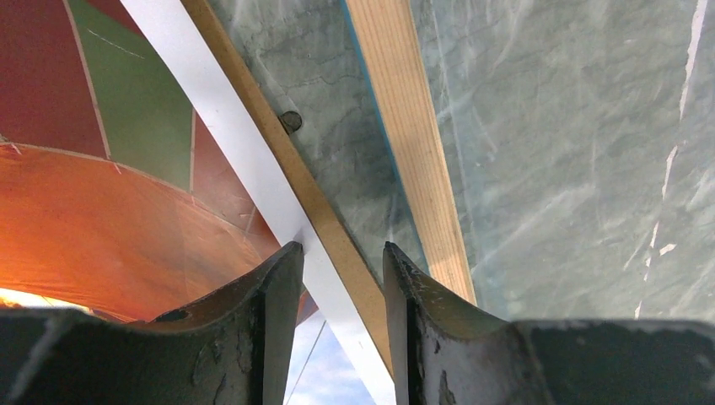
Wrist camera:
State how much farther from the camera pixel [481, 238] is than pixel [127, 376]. 12.7 centimetres
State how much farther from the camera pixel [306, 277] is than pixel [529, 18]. 4.0 centimetres
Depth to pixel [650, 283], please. 20.0 centimetres
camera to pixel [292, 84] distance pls 12.2 centimetres
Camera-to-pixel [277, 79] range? 12.0 centimetres
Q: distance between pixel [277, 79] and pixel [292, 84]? 0.5 centimetres
